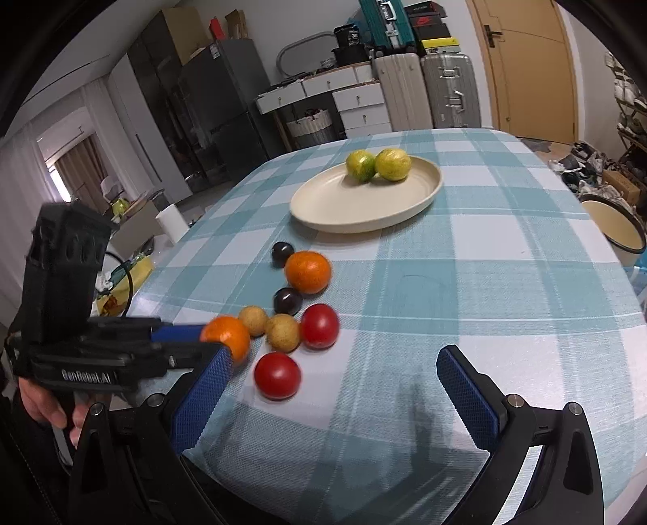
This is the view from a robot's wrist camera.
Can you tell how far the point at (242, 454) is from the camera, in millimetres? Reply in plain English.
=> The point at (242, 454) lies at roughly 129 mm from the camera.
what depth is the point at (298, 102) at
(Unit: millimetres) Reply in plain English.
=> From the lens, the point at (298, 102) is about 1823 mm away.
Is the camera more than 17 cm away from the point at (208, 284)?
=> Yes.
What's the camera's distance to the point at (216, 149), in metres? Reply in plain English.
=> Along the camera's viewing axis, the point at (216, 149) is 2.081 m out.
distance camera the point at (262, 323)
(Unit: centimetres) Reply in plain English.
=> The camera sees the point at (262, 323) at a depth of 19.2 cm.
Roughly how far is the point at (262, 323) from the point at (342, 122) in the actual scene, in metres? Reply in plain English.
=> The distance from the point at (262, 323) to the point at (342, 122) is 1.946 m.
